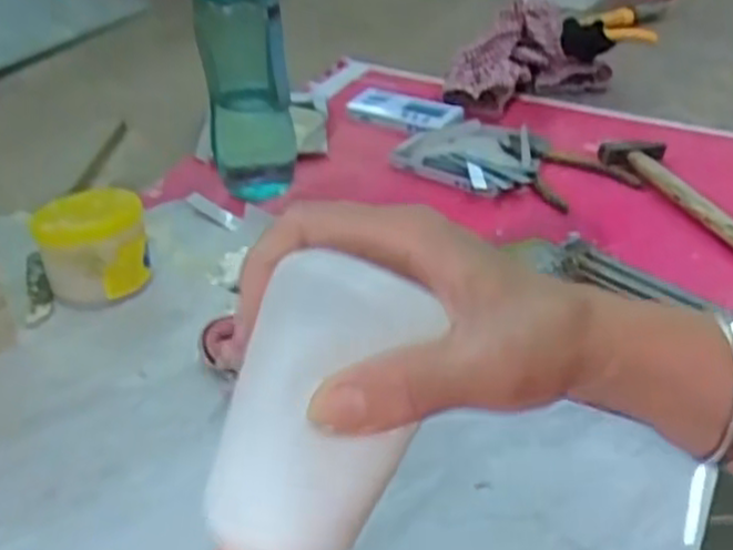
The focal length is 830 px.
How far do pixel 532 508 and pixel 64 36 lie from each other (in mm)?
1051

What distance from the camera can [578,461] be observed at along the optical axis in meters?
0.491

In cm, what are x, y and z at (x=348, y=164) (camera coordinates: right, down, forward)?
(-1.8, -11.6, 87.7)

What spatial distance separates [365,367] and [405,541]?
0.226 meters

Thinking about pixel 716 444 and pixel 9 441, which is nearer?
pixel 716 444

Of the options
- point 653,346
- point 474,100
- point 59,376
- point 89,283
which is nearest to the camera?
point 653,346

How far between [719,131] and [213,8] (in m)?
0.563

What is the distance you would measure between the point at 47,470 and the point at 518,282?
1.141 ft

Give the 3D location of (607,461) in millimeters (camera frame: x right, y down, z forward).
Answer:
(143, 111, 489)

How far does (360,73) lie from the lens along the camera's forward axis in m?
1.094

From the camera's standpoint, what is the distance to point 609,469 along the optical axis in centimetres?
48.5

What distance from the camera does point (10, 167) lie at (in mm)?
933

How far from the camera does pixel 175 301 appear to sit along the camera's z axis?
647mm

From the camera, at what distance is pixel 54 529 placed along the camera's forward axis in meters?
0.476

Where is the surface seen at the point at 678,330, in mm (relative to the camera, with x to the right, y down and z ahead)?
(119, 21, 314)

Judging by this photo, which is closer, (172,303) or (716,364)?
(716,364)

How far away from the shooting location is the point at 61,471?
506 millimetres

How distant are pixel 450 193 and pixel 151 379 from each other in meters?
0.362

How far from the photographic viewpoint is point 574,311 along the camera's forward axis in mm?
290

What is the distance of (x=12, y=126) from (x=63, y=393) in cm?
52.1

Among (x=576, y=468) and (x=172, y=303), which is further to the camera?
(x=172, y=303)

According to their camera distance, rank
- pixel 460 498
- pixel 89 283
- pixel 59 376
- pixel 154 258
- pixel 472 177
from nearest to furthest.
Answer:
pixel 460 498 < pixel 59 376 < pixel 89 283 < pixel 154 258 < pixel 472 177

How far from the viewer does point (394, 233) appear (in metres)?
0.289
